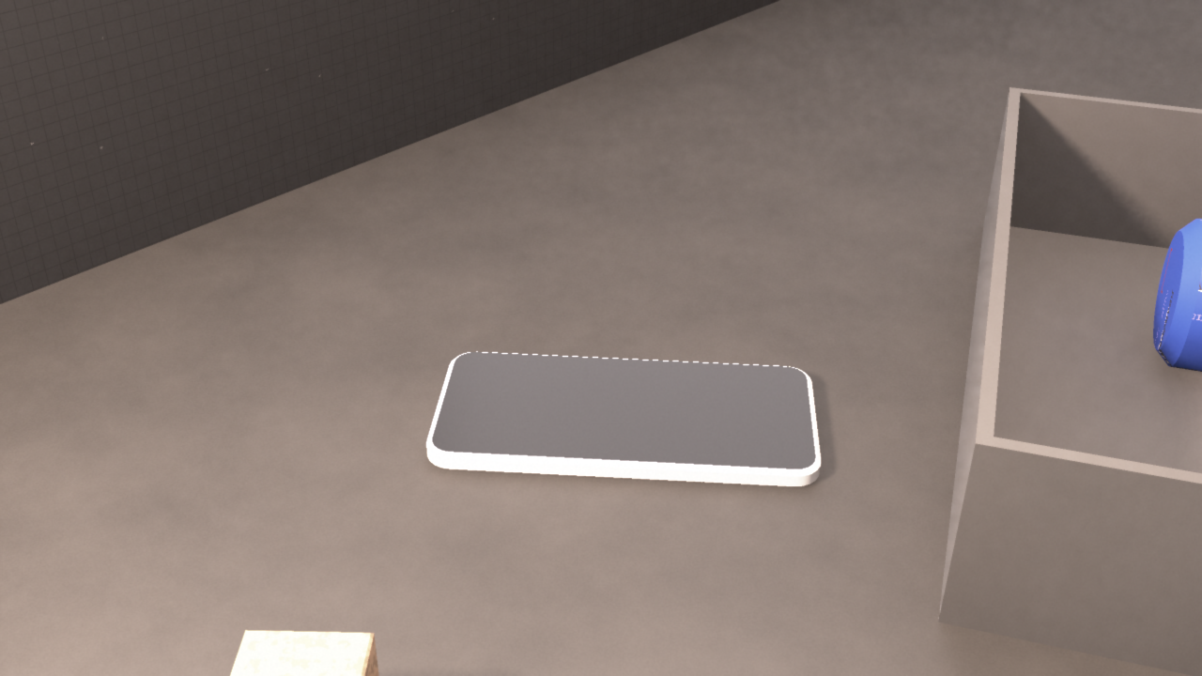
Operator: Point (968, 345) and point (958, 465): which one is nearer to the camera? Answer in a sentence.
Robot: Of point (958, 465) and point (968, 345), the one nearer the lens is point (958, 465).
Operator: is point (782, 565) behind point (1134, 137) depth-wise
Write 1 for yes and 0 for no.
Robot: 0
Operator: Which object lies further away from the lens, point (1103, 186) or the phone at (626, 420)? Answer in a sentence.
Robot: Of point (1103, 186) and the phone at (626, 420), the one farther from the camera is point (1103, 186).
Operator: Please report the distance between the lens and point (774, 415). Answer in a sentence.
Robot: In camera coordinates, point (774, 415) has a depth of 521 mm.
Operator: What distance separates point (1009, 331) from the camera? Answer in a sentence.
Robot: Seen from the camera, point (1009, 331) lies at a depth of 585 mm.
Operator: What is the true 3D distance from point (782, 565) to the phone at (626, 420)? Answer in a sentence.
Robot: As the crow flies, point (782, 565) to the phone at (626, 420) is 92 mm.
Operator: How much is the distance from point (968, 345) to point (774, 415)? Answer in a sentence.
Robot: The Euclidean distance from point (968, 345) to point (774, 415) measures 115 mm.
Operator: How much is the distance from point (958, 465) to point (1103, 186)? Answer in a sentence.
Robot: The estimated distance from point (1103, 186) to point (958, 465) is 229 mm.
